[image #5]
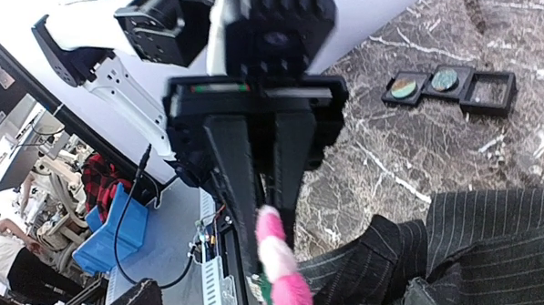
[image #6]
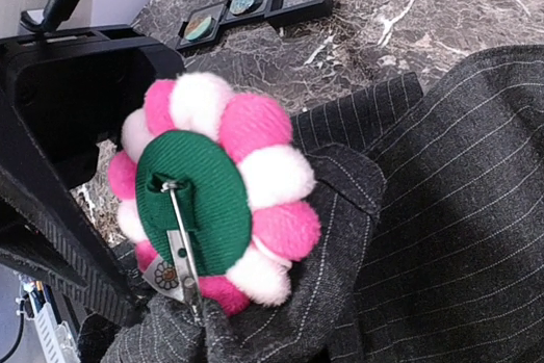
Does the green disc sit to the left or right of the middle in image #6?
Left.
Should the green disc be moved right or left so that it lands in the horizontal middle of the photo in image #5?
Left.
